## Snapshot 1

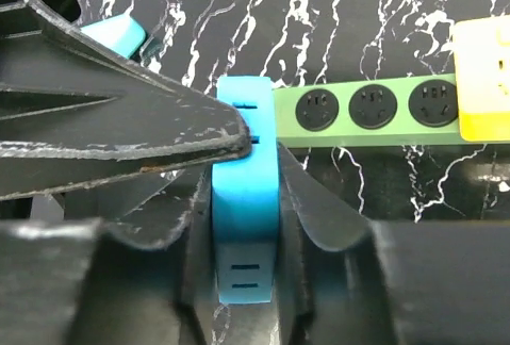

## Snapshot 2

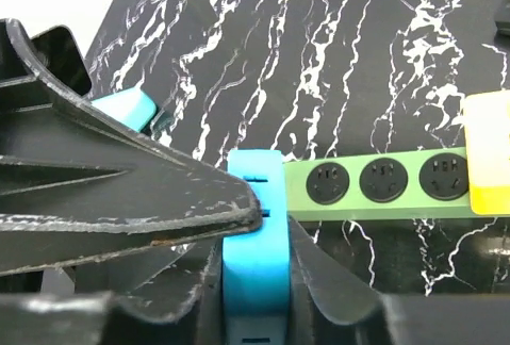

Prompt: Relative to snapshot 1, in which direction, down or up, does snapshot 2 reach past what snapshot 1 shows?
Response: up

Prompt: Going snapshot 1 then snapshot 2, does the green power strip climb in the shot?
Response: no

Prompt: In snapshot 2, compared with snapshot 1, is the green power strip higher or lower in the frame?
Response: lower

